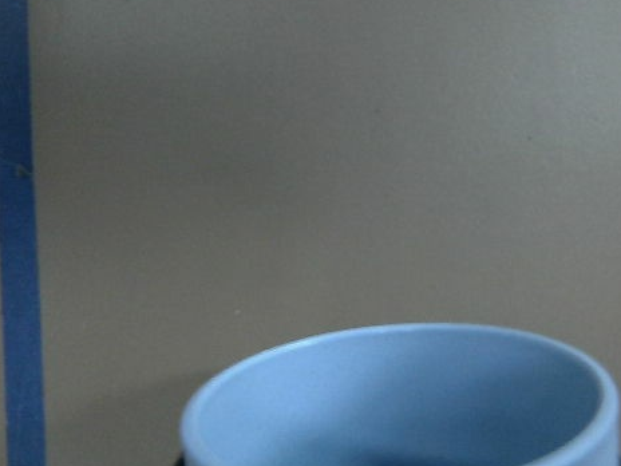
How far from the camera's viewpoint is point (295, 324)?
0.640 feet

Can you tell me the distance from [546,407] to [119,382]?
120 mm

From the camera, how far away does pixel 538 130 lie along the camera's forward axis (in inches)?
8.21

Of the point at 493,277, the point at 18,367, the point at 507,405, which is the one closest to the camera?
the point at 507,405

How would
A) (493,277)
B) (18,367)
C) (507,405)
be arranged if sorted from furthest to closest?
(493,277) > (18,367) > (507,405)

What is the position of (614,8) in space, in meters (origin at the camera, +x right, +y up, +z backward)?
(0.108, 0.080, -0.213)

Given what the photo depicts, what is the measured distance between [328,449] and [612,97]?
0.16 metres

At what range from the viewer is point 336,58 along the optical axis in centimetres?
19.8

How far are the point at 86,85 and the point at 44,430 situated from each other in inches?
3.97

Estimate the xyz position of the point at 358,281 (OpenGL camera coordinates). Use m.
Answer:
(0.015, -0.016, -0.198)

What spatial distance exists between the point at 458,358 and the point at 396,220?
63 millimetres

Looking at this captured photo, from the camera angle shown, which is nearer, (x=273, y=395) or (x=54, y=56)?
(x=273, y=395)

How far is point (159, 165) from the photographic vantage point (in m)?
0.19

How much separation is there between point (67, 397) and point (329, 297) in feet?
0.27

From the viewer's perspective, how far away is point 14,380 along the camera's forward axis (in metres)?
0.18

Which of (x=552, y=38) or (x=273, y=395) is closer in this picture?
(x=273, y=395)

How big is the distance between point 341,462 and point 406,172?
0.10m

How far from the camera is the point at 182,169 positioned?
0.19 metres

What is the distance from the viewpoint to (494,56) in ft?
0.68

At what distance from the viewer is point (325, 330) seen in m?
0.20

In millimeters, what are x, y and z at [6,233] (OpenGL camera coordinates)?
(-87, 0, -182)

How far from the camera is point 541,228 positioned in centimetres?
20.9

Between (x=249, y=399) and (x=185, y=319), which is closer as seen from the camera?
(x=249, y=399)
